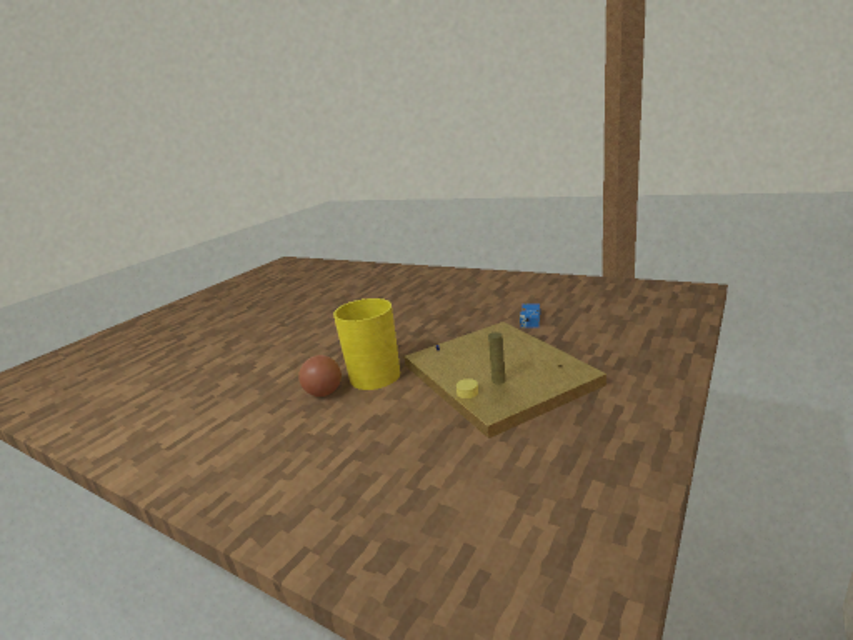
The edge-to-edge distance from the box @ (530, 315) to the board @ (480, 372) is 2.7 cm.
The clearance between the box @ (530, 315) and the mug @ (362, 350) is 21.6 cm.
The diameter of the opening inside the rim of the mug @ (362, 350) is 7.5 cm.
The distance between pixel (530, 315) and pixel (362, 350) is 29.3 cm.
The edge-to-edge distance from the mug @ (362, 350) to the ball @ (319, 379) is 1.0 cm.
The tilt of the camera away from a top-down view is 67°.
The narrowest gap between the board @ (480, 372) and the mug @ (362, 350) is 1.1 cm.
